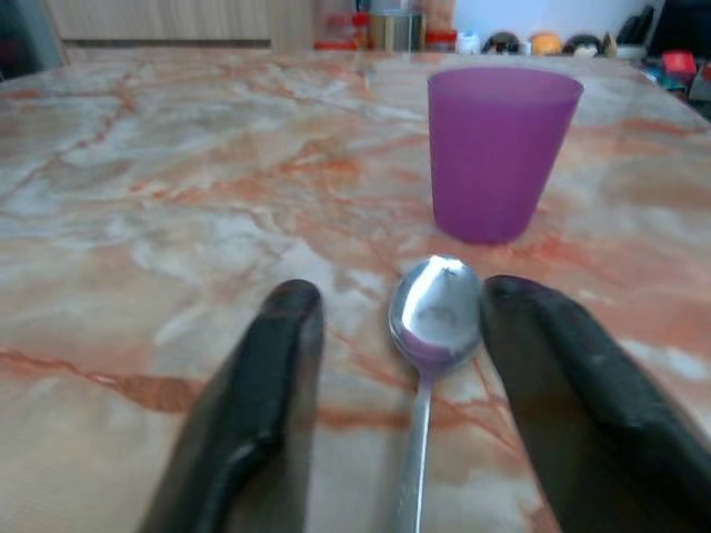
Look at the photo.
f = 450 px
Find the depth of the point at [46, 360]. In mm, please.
That's 173 mm.

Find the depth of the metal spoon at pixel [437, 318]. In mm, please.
That's 169 mm.

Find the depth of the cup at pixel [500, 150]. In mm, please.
That's 199 mm.

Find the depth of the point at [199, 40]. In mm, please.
That's 957 mm.

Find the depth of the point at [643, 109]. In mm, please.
That's 465 mm.

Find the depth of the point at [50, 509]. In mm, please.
That's 124 mm.

